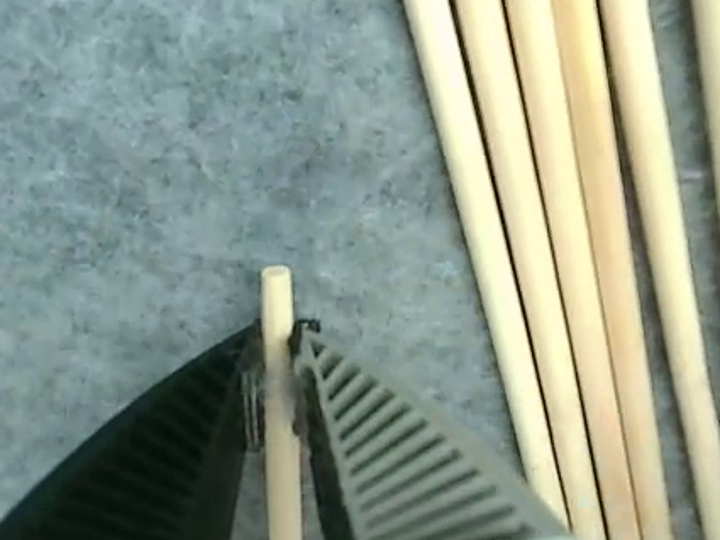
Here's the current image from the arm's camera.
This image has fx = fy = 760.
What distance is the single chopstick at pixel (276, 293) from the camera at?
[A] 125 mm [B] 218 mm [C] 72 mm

A

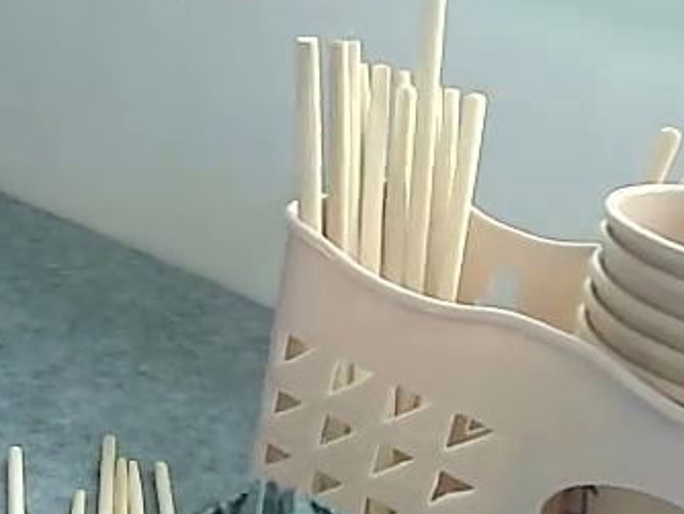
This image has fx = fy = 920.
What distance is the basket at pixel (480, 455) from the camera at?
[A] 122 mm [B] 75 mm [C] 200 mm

C

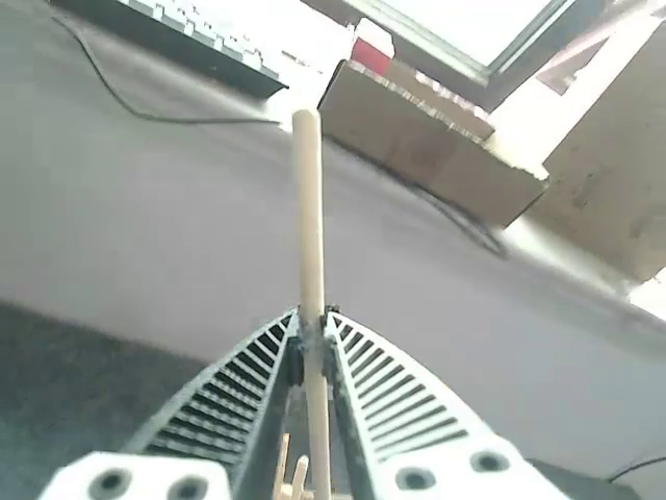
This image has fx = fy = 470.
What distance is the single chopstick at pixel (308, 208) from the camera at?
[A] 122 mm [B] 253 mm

A

